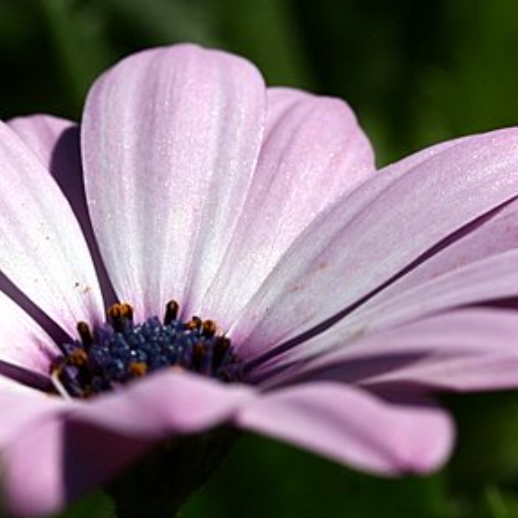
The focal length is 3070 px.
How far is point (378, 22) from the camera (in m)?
0.28
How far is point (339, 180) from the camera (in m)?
0.19
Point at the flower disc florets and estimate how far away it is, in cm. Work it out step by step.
Pixel: (141, 351)
Edge pixels: (53, 360), (229, 340)
Span in pixels = sqrt((229 - 53)**2 + (360 - 340)**2) = 177 px
Actual span ~ 1.1 cm
Distance = focal length * actual span / span in pixels = 3070 * 1.1 / 177 = 19.1 cm
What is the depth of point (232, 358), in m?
0.19
